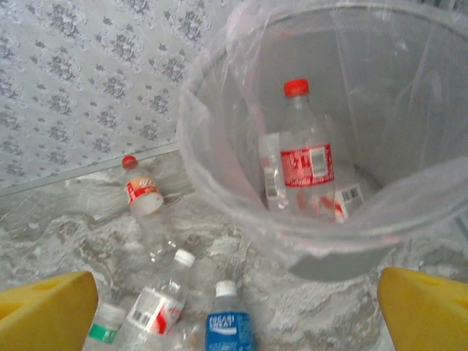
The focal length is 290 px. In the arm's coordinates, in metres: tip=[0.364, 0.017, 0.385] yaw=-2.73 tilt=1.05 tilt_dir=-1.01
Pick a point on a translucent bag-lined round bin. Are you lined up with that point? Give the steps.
Translucent bag-lined round bin: at (384, 65)
Spot straight below the gripper: (304, 346)
Error right in the picture ~ 0.144 m
Error up in the picture ~ 0.269 m
Picture right, in the arm's axes = (cos(yaw), sin(yaw)) = (cos(-2.73), sin(-2.73)) = (-0.916, -0.400)
Picture up, in the arm's axes = (-sin(yaw), cos(yaw)) = (0.400, -0.916)
Move = error right * picture right + error up * picture up = 0.144 * (-0.916, -0.400) + 0.269 * (0.400, -0.916) = (-0.024, -0.304) m
Target = tip + move = (0.364, 0.017) + (-0.024, -0.304) = (0.340, -0.287) m
Length of the move = sqrt((-0.024)**2 + (-0.304)**2) = 0.305 m
Lined up (within 0.02 m)? 0.305 >= 0.02, so no
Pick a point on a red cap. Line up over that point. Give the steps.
Red cap: at (296, 87)
Spot straight below the gripper: (304, 346)
Error right in the picture ~ 0.040 m (as if seen from straight overhead; perspective puts the point's pixel left of the landing spot)
Error up in the picture ~ 0.261 m
Picture right, in the arm's axes = (cos(yaw), sin(yaw)) = (cos(-2.73), sin(-2.73)) = (-0.916, -0.400)
Picture up, in the arm's axes = (-sin(yaw), cos(yaw)) = (0.400, -0.916)
Move = error right * picture right + error up * picture up = 0.040 * (-0.916, -0.400) + 0.261 * (0.400, -0.916) = (0.068, -0.255) m
Target = tip + move = (0.364, 0.017) + (0.068, -0.255) = (0.432, -0.238) m
Length of the move = sqrt(0.068**2 + (-0.255)**2) = 0.264 m
Lined up to begin with (within 0.02 m)? 0.264 >= 0.02, so no
